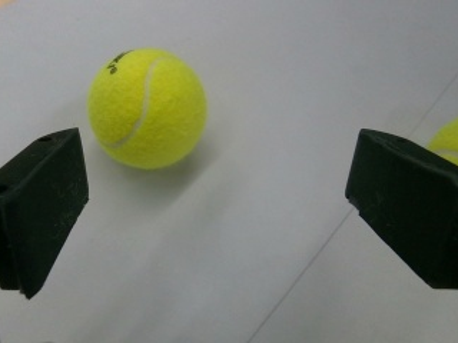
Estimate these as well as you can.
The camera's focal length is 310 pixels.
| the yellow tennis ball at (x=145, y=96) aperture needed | 6 cm. |
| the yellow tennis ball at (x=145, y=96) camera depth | 14 cm. |
